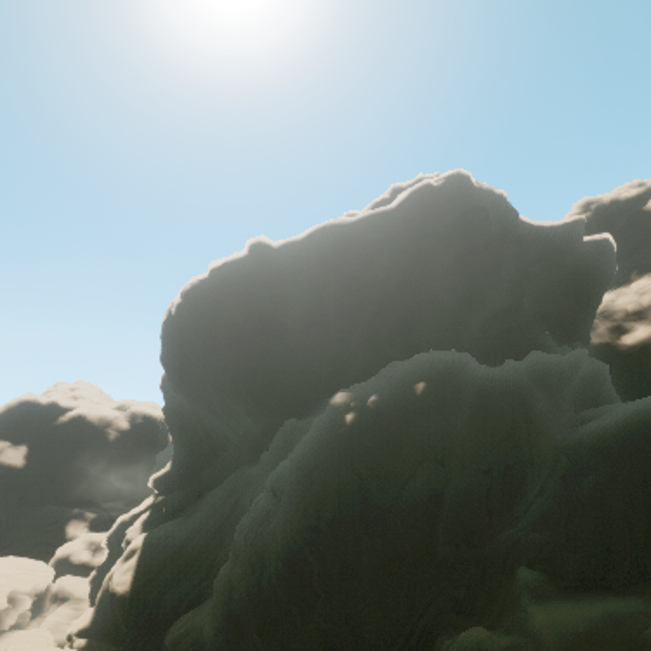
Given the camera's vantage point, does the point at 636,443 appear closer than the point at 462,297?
Yes

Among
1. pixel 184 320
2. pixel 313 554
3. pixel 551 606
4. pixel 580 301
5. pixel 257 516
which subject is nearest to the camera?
pixel 551 606

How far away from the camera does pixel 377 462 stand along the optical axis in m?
28.6

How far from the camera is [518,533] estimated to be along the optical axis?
29.7m

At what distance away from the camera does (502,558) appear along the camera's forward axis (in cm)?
2801

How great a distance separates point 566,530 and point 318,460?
45.7 feet

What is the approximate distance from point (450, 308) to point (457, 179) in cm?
1305

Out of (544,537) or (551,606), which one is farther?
(544,537)

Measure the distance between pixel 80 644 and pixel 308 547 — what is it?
1239 inches

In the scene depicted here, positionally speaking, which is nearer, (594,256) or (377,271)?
(377,271)

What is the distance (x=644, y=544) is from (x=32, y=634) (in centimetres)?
7488

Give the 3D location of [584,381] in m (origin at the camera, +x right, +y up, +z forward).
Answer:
(19.72, -4.29, 40.48)

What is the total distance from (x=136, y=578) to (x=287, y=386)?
19949mm

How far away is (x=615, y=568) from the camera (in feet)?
83.8

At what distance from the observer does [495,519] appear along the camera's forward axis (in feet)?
89.6

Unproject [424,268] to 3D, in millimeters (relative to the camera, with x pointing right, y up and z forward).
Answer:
(8842, 4867, 49005)

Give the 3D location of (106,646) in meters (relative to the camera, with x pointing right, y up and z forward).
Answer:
(-17.58, -26.07, 44.31)

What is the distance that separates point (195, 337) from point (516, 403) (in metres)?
34.0

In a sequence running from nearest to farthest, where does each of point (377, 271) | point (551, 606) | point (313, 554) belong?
point (551, 606)
point (313, 554)
point (377, 271)

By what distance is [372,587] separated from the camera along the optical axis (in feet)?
90.8

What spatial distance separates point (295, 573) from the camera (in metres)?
28.0

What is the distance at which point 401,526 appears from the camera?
95.6 ft

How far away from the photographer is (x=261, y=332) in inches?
2062
